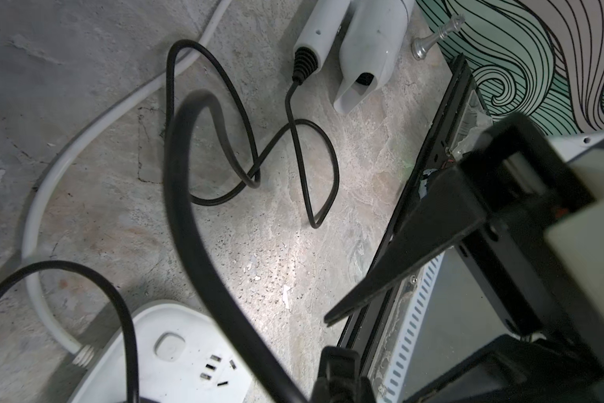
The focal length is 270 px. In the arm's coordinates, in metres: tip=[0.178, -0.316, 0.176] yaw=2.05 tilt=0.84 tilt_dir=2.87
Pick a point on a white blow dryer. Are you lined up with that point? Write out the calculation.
White blow dryer: at (372, 42)
Going straight down, the gripper lands at: (224, 319)
Gap right in the image ≈ 0.118 m
Gap up in the image ≈ 0.255 m
Image right, in the arm's axes = (cos(yaw), sin(yaw)) = (cos(2.05), sin(2.05)) = (-0.461, 0.887)
Image up, in the arm's axes = (-sin(yaw), cos(yaw)) = (-0.887, -0.461)
Move = gap right × image right + gap up × image up = 0.118 × (-0.461, 0.887) + 0.255 × (-0.887, -0.461) = (-0.281, -0.013) m
Target = tip + move = (0.178, -0.316) + (-0.281, -0.013) = (-0.103, -0.329) m
Length of the move = √((-0.281)² + (-0.013)²) = 0.281 m
Lined up (within 0.02 m)? 0.281 ≥ 0.02, so no
